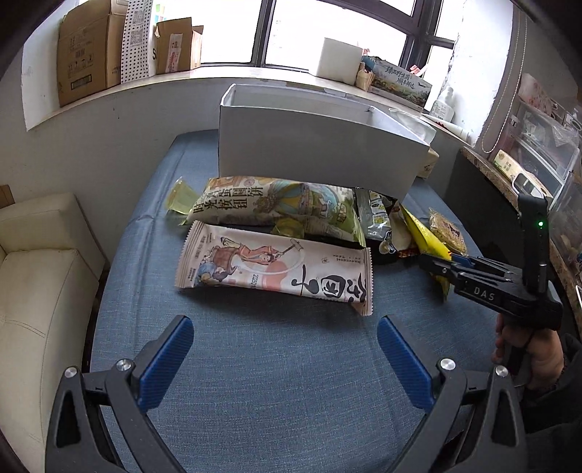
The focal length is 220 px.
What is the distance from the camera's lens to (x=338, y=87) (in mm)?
464

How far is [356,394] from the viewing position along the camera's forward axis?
0.148m

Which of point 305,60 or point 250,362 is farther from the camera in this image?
point 305,60

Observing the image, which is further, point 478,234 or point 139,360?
point 478,234

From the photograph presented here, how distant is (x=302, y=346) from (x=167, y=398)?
118mm

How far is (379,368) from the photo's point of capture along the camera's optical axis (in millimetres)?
165

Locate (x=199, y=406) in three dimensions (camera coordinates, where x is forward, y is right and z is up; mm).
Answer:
(125, -64, -112)

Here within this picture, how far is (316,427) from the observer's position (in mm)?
128

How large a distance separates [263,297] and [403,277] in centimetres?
16.6

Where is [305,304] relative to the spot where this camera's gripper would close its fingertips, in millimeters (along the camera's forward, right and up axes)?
(68, 17, -12)

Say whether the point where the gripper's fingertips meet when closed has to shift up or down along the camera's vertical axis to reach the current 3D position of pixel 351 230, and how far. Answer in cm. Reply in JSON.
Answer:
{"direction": "up", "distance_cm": 5.4}

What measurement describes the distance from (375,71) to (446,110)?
309mm

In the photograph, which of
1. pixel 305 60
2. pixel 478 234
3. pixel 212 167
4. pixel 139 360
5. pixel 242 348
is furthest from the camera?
pixel 478 234

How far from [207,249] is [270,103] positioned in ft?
1.070

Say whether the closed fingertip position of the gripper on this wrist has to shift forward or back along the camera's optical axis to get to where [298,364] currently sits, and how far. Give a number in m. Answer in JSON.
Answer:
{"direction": "forward", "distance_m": 0.031}

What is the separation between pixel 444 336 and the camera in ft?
0.629

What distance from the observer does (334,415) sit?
0.135 meters

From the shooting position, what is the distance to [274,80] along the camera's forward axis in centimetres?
37.0

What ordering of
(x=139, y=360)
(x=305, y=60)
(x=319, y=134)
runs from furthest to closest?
1. (x=305, y=60)
2. (x=319, y=134)
3. (x=139, y=360)

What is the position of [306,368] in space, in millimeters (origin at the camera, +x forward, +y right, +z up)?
(160, 15, -91)

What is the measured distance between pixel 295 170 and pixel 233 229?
0.117m

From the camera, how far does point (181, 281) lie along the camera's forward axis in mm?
182

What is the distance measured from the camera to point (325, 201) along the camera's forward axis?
0.646 feet

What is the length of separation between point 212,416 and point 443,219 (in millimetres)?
413

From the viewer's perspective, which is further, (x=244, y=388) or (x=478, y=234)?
(x=478, y=234)

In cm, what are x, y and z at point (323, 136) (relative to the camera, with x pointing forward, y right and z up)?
(23.2, 4.3, 13.5)

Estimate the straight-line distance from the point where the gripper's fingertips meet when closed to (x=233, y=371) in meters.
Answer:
0.071
